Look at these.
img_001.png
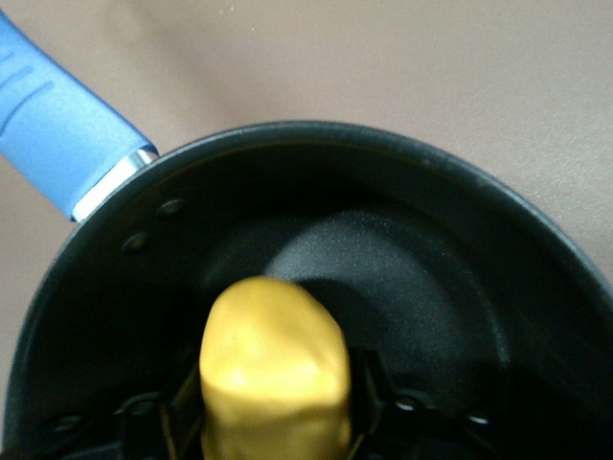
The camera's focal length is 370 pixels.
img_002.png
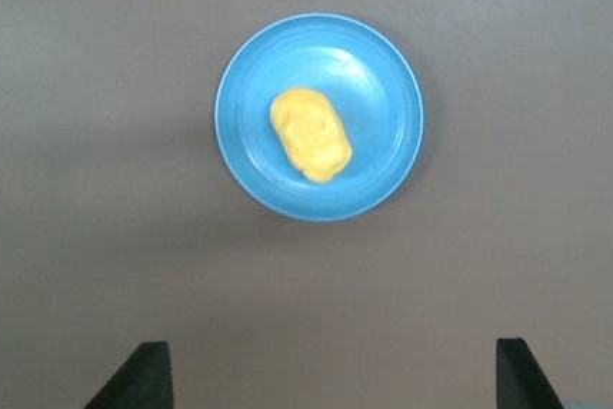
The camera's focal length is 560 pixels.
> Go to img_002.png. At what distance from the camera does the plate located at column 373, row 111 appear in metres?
0.537 metres
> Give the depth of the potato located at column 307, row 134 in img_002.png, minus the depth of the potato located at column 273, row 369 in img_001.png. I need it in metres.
0.388 metres
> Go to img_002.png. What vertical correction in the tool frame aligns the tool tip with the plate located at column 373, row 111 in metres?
0.052 metres up
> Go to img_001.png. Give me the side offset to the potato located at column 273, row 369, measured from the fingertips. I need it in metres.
0.001 metres left
